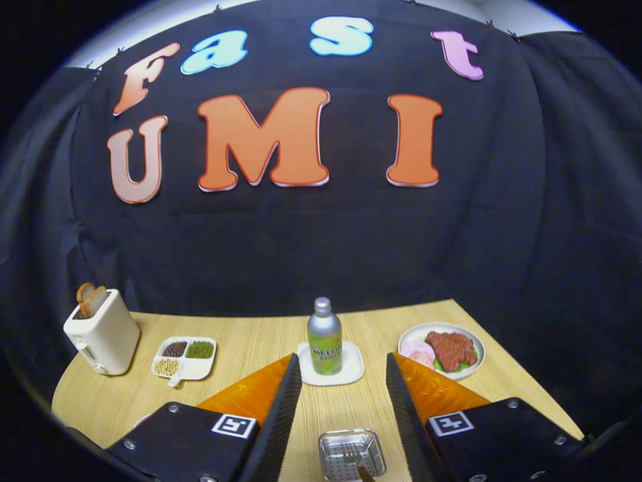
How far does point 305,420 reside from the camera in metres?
0.336

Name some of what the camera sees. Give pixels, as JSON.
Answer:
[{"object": "wire cutlery holder", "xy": [350, 455]}, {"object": "toaster", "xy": [102, 340]}]

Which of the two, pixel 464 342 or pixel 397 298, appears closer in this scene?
pixel 464 342

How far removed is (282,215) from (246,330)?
0.380 metres

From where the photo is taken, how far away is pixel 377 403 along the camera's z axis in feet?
1.190

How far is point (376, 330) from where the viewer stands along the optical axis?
0.594 metres

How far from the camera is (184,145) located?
62.2cm

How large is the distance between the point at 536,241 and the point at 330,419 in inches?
31.64

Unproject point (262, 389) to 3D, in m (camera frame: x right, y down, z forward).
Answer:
(-0.028, 0.076, 0.093)

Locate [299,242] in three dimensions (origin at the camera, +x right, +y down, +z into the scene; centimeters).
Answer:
(-6.3, 0.5, 72.7)

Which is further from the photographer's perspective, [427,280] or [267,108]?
[427,280]

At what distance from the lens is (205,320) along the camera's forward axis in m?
0.671

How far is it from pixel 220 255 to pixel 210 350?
0.344 metres

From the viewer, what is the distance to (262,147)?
628mm

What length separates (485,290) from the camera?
710 millimetres

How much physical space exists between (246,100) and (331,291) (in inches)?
28.19

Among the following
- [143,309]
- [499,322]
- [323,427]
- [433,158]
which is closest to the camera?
[323,427]

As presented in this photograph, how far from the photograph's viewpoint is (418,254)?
0.740 meters
